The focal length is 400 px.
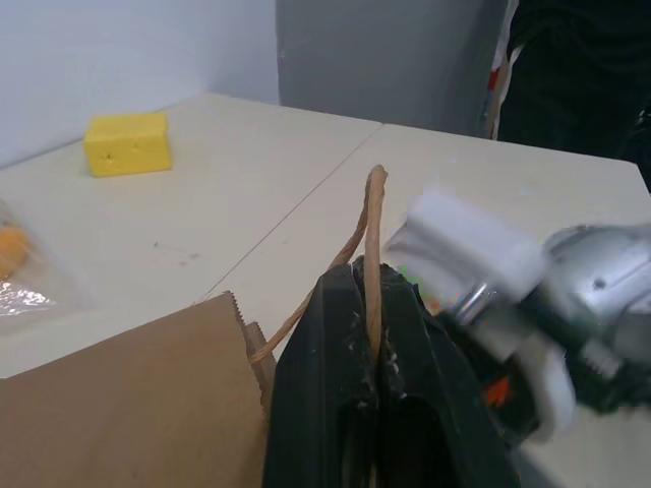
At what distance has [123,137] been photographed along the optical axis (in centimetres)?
48.7

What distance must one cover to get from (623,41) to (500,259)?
980mm

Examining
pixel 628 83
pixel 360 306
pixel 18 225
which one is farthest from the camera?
pixel 628 83

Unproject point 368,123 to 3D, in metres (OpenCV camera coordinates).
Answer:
(0.076, -0.211, 0.695)

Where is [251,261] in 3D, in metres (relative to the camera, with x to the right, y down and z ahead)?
(-0.068, 0.016, 0.372)

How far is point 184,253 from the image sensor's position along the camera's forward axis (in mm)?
388

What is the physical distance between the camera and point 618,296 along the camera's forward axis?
0.154 m

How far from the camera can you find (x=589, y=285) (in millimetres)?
153

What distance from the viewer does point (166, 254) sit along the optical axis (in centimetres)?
38.6

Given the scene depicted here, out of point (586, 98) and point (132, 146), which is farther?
point (586, 98)

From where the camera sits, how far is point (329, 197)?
1.554 feet

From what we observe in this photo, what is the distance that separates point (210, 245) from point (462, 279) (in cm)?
32.4

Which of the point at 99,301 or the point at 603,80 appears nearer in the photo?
the point at 99,301

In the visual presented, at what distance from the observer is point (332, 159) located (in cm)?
56.5

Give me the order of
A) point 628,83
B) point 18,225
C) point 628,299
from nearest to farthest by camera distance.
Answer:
point 628,299 → point 18,225 → point 628,83

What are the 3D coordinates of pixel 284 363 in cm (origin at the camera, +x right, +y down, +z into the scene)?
(-0.6, 1.9, 6.4)

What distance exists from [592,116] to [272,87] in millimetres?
712

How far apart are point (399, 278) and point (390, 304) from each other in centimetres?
1.0

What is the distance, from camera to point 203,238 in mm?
410

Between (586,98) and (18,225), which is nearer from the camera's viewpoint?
(18,225)

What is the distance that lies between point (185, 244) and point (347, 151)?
0.942 feet

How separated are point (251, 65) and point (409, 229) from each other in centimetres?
85.8

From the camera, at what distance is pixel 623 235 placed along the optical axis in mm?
177
